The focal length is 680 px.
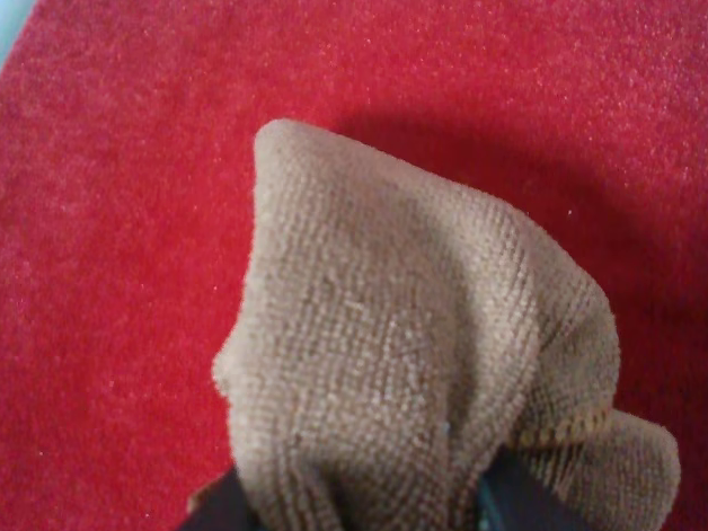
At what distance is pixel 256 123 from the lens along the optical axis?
0.660 ft

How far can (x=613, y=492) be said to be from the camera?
11.3 cm

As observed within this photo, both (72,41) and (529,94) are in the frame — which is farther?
(72,41)

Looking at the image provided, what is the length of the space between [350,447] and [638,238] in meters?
0.112

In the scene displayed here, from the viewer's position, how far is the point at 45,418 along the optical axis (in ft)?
0.670

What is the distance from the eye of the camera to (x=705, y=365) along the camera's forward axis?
0.160 meters

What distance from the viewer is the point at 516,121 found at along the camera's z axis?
0.181 m

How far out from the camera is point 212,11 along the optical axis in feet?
0.692

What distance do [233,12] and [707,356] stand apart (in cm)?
16.1

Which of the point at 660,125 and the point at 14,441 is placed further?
the point at 14,441

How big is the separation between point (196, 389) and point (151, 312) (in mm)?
27

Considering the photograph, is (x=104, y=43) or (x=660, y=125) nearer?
(x=660, y=125)

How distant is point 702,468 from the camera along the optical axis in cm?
15.7

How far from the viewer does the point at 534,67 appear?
182 mm

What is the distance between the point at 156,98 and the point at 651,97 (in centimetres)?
14.0

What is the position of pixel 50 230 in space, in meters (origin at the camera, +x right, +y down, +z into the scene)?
(-0.094, -0.011, 0.214)

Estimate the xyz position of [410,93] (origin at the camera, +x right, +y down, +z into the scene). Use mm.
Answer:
(16, -48, 190)

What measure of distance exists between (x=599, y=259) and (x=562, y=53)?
55 mm

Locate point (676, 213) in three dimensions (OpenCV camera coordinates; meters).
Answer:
(0.078, -0.013, 0.167)

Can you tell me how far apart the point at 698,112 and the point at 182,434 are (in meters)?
0.159

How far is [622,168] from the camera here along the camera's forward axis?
0.563 feet
